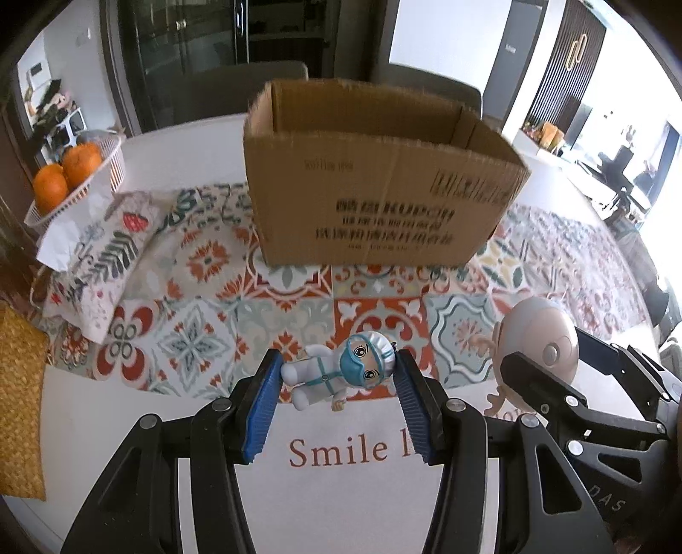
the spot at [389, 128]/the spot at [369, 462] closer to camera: spot at [369, 462]
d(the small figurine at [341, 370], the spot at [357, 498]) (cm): 15.2
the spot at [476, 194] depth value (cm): 18.8
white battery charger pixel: Not in this picture
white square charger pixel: Not in view
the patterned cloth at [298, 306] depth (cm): 25.1
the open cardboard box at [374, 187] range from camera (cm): 18.5
